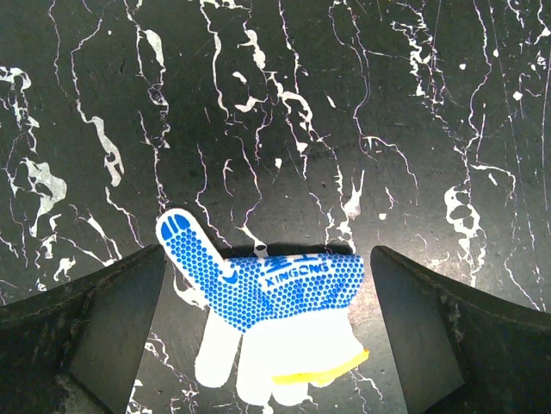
Which direction, left or right, aligns the end effector with the glove?
Right
